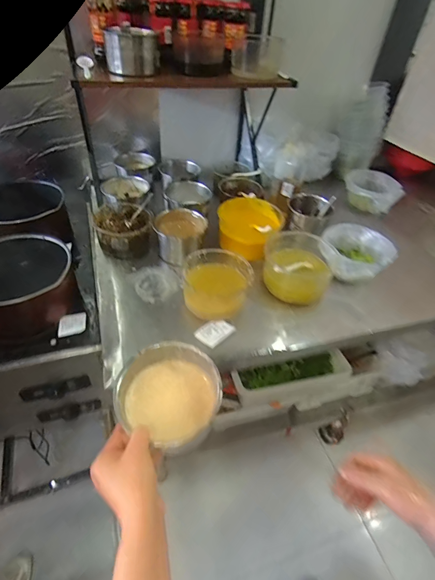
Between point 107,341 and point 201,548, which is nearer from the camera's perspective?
point 107,341

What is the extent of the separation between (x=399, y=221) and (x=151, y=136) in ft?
3.15

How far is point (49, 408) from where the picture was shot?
795mm

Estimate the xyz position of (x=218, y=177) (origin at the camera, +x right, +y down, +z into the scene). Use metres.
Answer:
(0.003, -0.389, 1.158)

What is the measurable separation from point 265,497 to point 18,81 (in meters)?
1.55

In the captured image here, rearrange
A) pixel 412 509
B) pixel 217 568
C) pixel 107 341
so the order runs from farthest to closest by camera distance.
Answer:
pixel 217 568 > pixel 107 341 > pixel 412 509

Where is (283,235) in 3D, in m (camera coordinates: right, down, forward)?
(0.173, -0.143, 0.877)

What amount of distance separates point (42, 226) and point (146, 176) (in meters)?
0.36

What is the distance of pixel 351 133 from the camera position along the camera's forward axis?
4.213 feet

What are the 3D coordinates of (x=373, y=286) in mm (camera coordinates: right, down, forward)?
(402, -10, 863)

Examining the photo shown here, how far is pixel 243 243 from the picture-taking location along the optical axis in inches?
34.95

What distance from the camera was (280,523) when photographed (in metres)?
1.15

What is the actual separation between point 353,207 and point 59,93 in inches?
41.06

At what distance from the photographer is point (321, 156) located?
120.7 cm

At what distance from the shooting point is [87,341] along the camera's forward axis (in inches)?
28.46

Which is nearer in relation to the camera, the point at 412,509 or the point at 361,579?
the point at 412,509

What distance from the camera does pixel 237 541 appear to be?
1101mm

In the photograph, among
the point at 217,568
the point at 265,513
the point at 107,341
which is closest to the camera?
the point at 107,341

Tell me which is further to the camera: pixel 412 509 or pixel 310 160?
pixel 310 160

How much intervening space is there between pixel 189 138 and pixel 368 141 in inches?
26.39

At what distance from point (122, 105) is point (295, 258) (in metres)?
0.90

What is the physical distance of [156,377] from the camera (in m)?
0.48

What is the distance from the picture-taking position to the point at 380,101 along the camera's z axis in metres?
1.21
